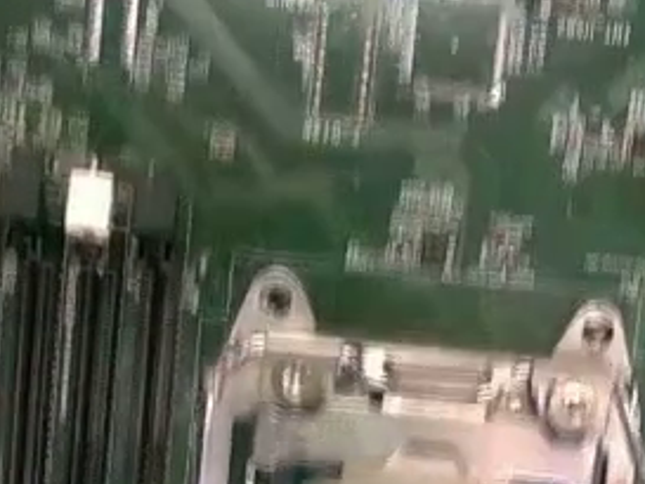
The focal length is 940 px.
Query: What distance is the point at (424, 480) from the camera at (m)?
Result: Around 0.156 m.
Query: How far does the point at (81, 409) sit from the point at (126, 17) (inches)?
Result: Around 2.6 in.
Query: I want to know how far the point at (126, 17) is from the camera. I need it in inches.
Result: Around 6.4 in.
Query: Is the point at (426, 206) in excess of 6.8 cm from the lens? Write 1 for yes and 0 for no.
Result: 1
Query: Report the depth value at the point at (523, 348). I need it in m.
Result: Around 0.164 m.
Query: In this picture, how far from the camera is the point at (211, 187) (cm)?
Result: Around 16.2 cm.
